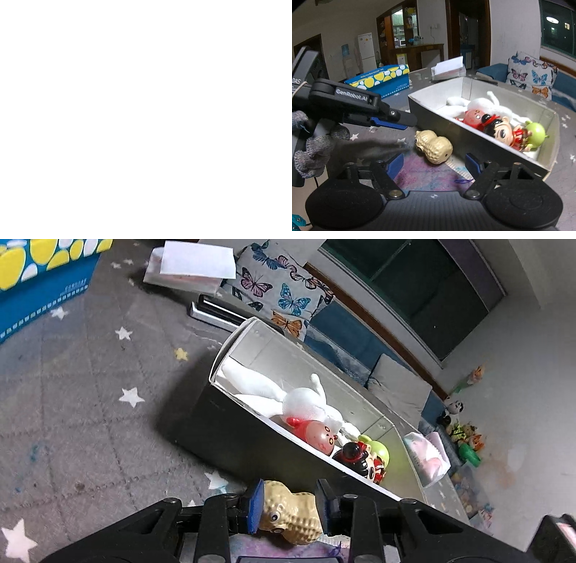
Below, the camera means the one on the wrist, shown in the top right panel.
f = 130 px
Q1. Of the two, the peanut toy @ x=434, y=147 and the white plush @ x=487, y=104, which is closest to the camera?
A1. the peanut toy

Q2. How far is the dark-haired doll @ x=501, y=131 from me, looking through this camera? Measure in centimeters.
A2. approx. 18.5 centimetres

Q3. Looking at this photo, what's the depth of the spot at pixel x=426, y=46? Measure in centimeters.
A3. approx. 207.3 centimetres

